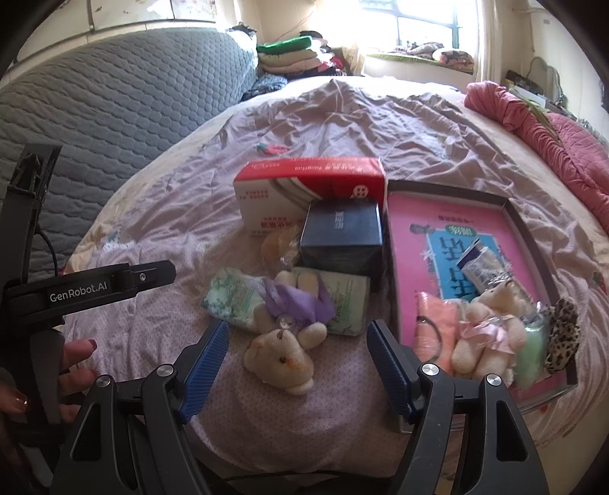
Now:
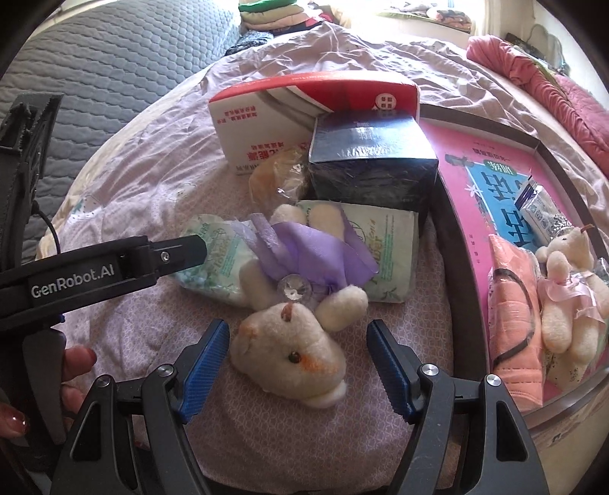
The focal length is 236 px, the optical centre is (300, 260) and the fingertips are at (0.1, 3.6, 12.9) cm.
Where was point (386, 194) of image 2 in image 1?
[350, 265]
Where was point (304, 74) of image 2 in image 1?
[305, 162]
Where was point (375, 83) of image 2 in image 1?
[353, 177]
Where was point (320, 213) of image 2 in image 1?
[304, 278]
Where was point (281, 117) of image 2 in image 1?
[285, 200]
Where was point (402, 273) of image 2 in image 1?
[356, 317]
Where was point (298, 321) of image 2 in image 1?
[286, 339]
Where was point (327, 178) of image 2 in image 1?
[311, 254]
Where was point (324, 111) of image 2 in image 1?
[316, 198]
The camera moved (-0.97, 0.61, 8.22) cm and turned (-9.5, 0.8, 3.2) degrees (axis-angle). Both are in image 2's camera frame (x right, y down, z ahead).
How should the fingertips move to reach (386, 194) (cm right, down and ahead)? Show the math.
Same point in image 1: (350, 265)
Lens distortion: too large to triangulate
Depth by eye: about 12.7 cm
Right of the camera: about 5.0 cm
Down from the camera: about -3.8 cm
Offset = (right, down, depth) - fingertips = (5.0, -3.8, 12.7) - (0.1, 3.6, 12.9) = (4.9, -7.4, -0.2) cm
Would closing now pinch that exact spot? no
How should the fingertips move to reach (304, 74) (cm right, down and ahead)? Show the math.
Same point in image 1: (305, 162)
Lens distortion: too large to triangulate
Depth by eye: about 16.3 cm
Right of the camera: about 0.4 cm
Down from the camera: about -16.8 cm
Offset = (right, down, depth) - fingertips = (0.4, -16.8, 16.3) - (0.1, 3.6, 12.9) = (0.3, -20.4, 3.4) cm
Would closing now pinch that exact spot? no
